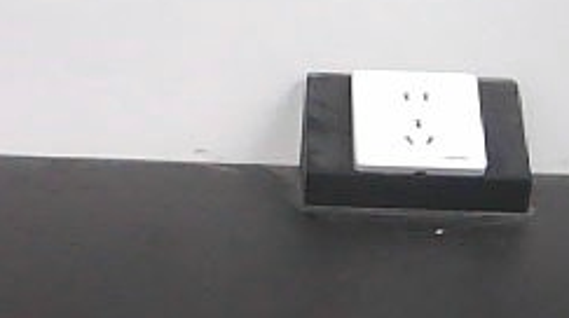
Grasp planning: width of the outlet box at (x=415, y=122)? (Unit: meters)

0.08

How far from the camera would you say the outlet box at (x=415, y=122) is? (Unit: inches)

30

